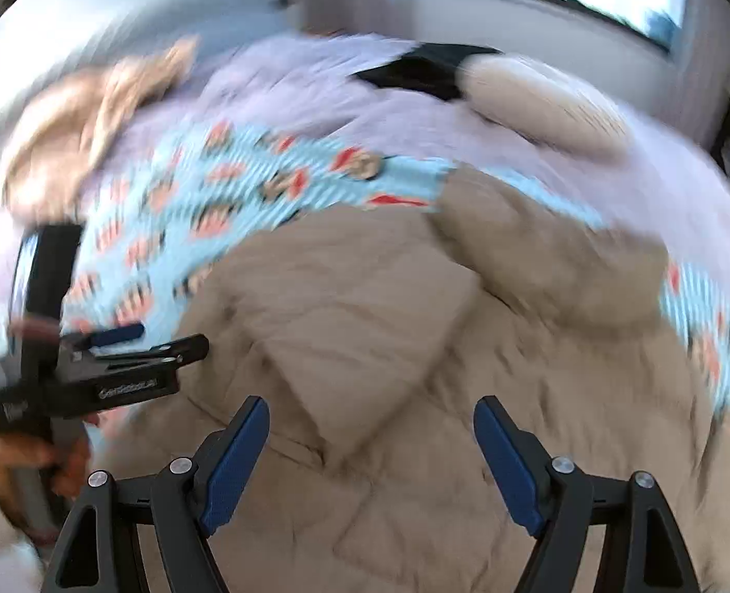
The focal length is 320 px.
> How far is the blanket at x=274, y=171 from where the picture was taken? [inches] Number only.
16.4
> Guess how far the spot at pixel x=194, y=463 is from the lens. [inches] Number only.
2.7
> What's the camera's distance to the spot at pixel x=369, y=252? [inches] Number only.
10.1
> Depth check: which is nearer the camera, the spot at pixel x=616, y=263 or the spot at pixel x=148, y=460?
spot at pixel x=148, y=460
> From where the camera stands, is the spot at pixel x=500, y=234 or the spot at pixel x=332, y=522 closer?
spot at pixel x=332, y=522
